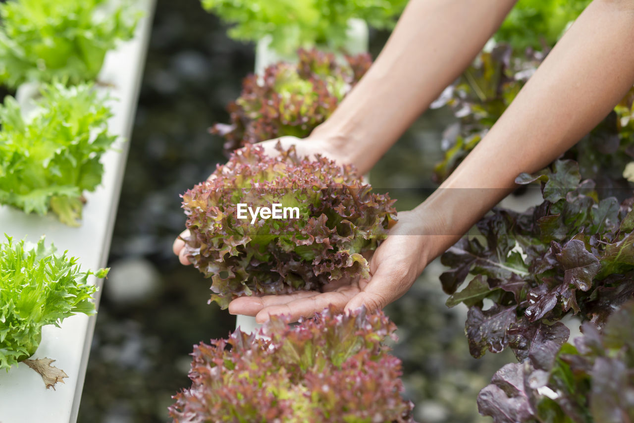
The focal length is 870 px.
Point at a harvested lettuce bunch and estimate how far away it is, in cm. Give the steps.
Position in the image: (289, 238)
Endpoints: (185, 238), (395, 212)
Size in the image = √((395 - 185)² + (238 - 212)²) = 212 px
Actual size ≈ 18.0 cm
Distance = focal length · actual size / size in the image = 870 · 18.0 / 212 = 73.9 cm
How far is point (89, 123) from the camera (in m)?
0.861
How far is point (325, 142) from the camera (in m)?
0.875
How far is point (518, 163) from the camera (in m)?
0.780
